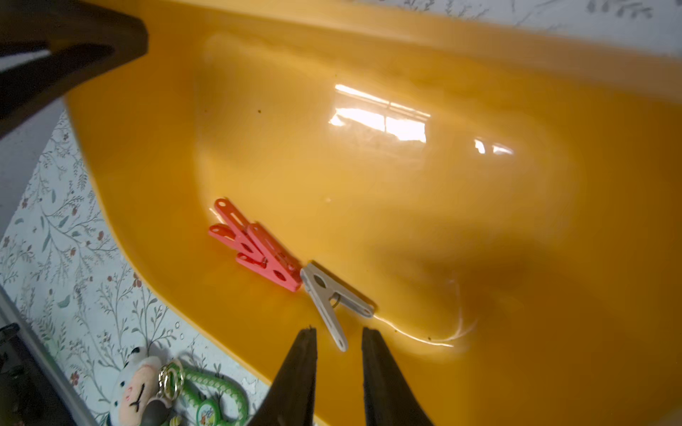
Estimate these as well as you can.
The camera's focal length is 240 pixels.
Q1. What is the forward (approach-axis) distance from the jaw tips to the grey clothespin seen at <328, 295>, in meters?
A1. 0.06 meters

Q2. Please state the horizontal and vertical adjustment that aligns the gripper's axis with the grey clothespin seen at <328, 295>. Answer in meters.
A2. left 0.01 meters, then down 0.03 meters

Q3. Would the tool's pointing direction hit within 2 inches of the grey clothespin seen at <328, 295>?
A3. yes

